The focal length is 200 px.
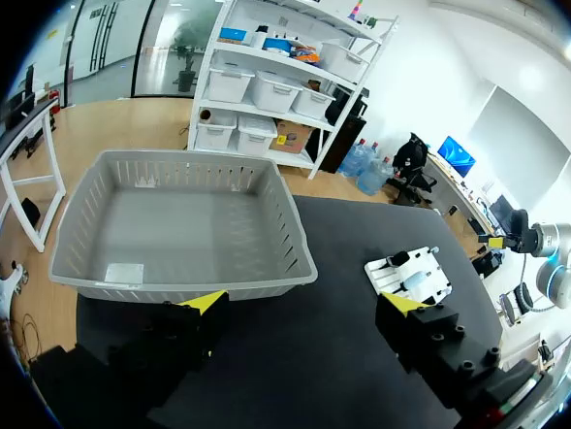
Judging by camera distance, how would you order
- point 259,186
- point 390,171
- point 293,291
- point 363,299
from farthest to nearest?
point 390,171 > point 259,186 > point 363,299 > point 293,291

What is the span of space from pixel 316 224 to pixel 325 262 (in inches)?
3.58

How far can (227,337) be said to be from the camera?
215 millimetres

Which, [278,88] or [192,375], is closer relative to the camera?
[192,375]

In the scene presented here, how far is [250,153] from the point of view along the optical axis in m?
1.602

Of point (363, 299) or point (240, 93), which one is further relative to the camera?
point (240, 93)

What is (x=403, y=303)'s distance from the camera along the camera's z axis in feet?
0.265

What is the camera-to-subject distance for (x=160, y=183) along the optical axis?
12.89 inches

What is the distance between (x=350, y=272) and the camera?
35.6cm

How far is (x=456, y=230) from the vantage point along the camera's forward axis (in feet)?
3.933

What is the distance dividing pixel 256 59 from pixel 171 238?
5.716ft

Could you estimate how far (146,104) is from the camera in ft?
6.700

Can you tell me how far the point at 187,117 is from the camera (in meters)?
2.055

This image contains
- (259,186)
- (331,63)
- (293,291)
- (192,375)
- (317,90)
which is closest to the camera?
(192,375)

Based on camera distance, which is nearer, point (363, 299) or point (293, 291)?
point (293, 291)

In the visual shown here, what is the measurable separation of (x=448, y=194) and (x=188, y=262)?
10.063 feet

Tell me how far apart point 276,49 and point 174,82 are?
2.309 m

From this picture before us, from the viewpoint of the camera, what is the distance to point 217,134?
1.402 meters

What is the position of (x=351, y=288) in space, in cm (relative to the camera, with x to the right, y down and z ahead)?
(11.5, 13.1, 33.0)

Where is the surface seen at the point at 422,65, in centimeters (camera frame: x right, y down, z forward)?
(153.4, -177.2, 149.3)

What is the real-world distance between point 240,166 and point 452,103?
324.4 centimetres

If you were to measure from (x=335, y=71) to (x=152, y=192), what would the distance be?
4.733 ft

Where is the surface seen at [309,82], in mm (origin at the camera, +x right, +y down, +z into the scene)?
(182, -1130, 1469)
